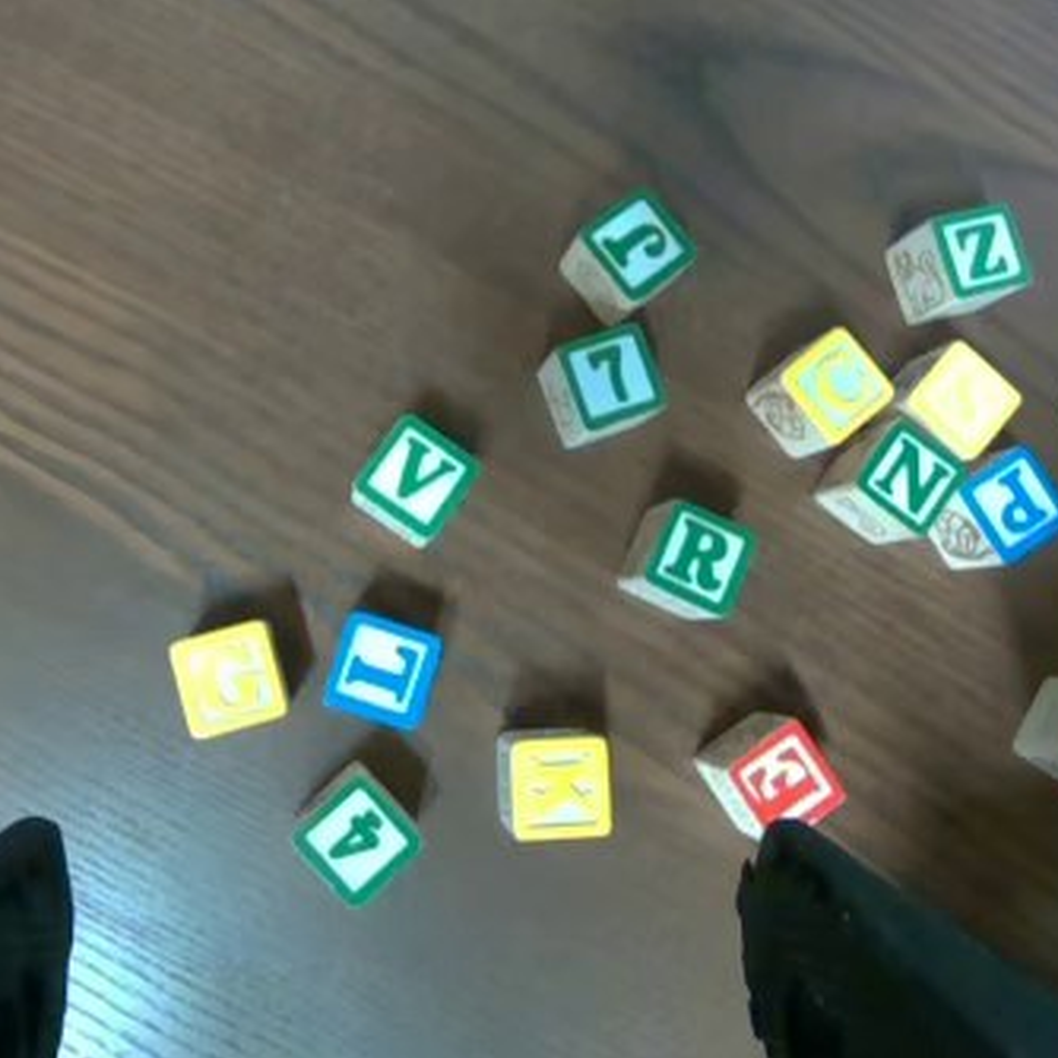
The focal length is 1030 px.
If a waterline drawn on the image rose steadily from its bottom edge, which of the blue-faced cube located at (388, 654) or the animal-picture cube located at (818, 400) would it reach last? Return JSON.
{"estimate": "the animal-picture cube"}

If the arm was aimed at the blue-faced cube located at (388, 654) but stopped at the yellow cube located at (226, 663), on which side of its target did it miss, right or left? Return JSON.
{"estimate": "left"}

If objects in the photo were listed from top to bottom, which of the yellow cube located at (226, 663) or the animal-picture cube located at (818, 400) would come later? Return JSON.
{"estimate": "the yellow cube"}

Facing the camera, which way do I nudge the yellow cube located at (226, 663) so it gets nearer the blue-faced cube located at (388, 654), my left or right? Return JSON.
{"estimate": "left"}

